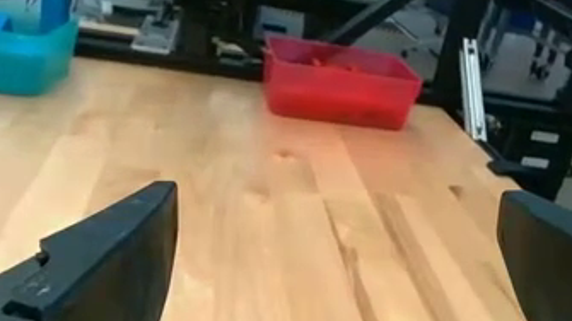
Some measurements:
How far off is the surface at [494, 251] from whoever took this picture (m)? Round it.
0.47 metres

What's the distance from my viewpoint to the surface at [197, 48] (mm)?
748 millimetres

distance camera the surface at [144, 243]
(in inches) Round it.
3 inches

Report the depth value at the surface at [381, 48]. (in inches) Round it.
32 inches

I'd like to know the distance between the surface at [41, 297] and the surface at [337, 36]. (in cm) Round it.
74 centimetres

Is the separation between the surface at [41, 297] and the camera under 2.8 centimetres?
No

